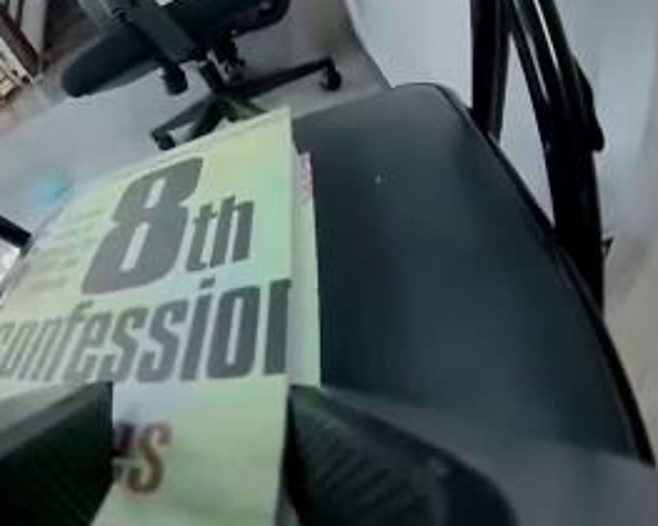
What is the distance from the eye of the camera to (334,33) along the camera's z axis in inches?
44.74

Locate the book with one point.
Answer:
[173, 296]

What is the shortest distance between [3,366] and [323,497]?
0.405 ft

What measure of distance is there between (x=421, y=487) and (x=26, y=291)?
0.15 m

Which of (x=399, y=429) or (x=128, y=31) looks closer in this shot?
(x=399, y=429)

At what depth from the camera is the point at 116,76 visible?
626mm

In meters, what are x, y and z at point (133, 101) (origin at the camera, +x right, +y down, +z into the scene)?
(-0.714, -0.614, 1.215)

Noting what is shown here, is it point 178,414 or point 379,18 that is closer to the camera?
point 178,414

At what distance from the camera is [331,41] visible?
113.5cm

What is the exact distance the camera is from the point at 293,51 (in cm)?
113.6

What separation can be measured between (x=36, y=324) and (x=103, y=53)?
721 mm

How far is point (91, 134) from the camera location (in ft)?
4.21

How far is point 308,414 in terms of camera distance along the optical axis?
0.09 meters

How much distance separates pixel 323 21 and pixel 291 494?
53.63 inches

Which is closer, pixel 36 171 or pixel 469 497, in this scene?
pixel 469 497

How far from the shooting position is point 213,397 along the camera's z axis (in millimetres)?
98

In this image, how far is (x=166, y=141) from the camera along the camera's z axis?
1.12m

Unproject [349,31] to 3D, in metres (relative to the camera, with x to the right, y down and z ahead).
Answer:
(0.103, -0.739, 1.130)
